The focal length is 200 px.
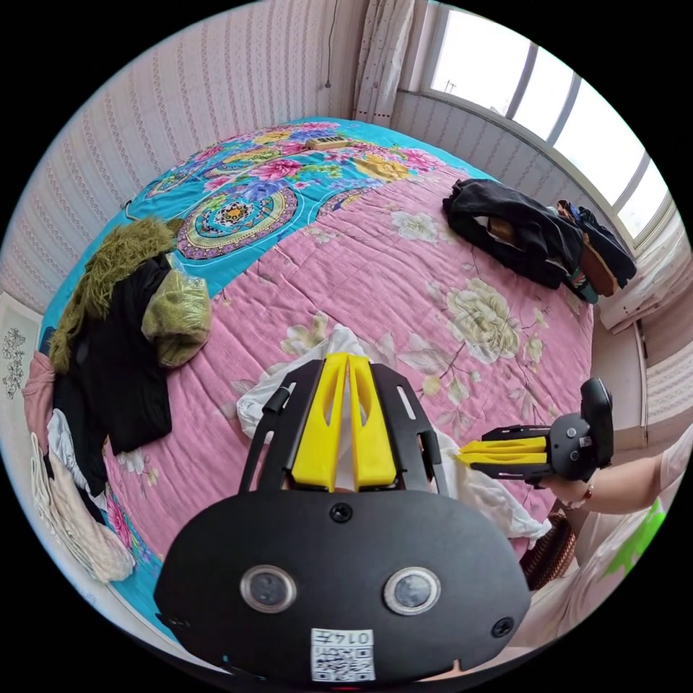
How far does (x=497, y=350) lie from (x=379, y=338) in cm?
24.6

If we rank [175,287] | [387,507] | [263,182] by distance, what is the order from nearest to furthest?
[387,507] → [175,287] → [263,182]

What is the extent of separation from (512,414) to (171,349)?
59.6 cm

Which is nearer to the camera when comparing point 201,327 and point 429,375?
point 201,327

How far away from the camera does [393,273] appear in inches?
13.93

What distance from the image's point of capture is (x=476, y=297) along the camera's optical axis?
36.4cm

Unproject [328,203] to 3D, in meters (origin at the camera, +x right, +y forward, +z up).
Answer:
(-0.051, 0.425, 0.372)

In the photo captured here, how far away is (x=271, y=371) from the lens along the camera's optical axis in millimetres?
281

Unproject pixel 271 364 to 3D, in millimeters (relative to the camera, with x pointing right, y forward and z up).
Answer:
(-113, 285, -16)

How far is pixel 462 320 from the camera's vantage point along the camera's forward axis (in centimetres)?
34.7

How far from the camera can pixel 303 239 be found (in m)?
0.370

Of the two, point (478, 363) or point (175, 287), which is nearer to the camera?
point (175, 287)

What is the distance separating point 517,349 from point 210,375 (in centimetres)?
57.0

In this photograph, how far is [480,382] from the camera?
0.313 meters

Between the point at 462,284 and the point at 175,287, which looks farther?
the point at 462,284

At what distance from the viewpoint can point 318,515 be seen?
0.045 meters

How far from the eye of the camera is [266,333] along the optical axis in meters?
0.303

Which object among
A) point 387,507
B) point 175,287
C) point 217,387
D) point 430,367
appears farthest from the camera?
point 430,367

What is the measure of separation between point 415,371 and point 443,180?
760 mm

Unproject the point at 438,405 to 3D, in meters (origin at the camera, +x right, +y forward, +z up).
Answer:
(0.141, 0.294, -0.081)

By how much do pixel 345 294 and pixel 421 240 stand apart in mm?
235

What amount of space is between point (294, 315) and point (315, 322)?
3.7 centimetres

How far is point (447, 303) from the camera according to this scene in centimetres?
35.3
